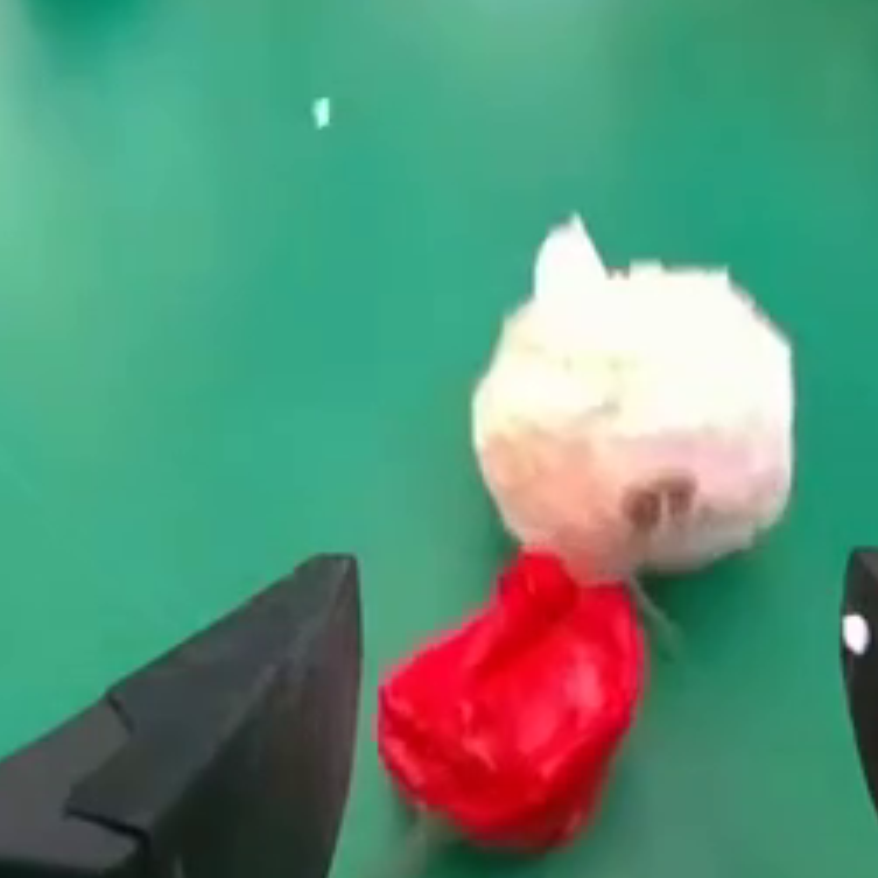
Edge to edge, the chili spans 26 mm.
The real-world distance between the garlic bulb at pixel (634, 418) and the chili at pixel (515, 708) is approximately 39 mm.
The garlic bulb has a depth from the camera of 143 mm.
The scene depth at the chili is 129 mm.
